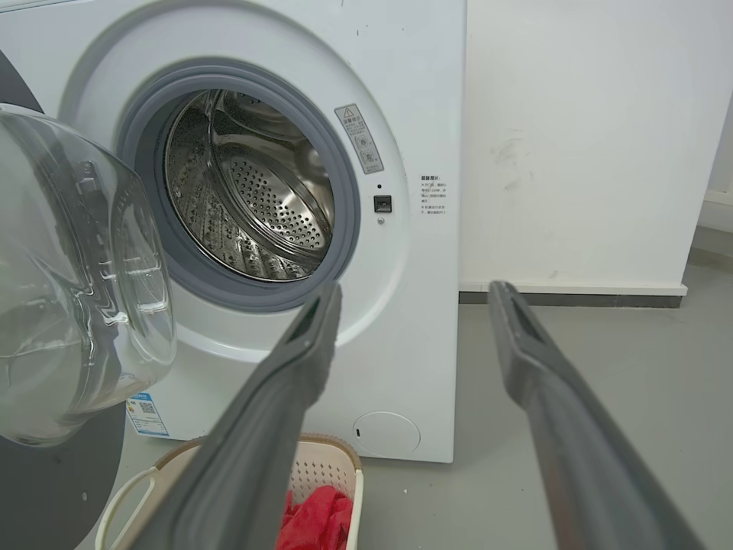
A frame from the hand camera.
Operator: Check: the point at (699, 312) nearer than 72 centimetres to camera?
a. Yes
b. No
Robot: b.
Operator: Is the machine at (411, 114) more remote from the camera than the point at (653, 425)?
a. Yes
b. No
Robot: b.
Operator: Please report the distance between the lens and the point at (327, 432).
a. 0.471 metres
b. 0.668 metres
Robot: b.
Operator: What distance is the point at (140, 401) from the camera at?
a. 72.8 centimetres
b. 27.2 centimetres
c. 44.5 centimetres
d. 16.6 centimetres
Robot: a.
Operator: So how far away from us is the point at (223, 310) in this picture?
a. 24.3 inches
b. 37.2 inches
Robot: a.
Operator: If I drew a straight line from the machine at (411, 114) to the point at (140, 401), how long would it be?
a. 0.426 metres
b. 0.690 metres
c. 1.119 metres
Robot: b.
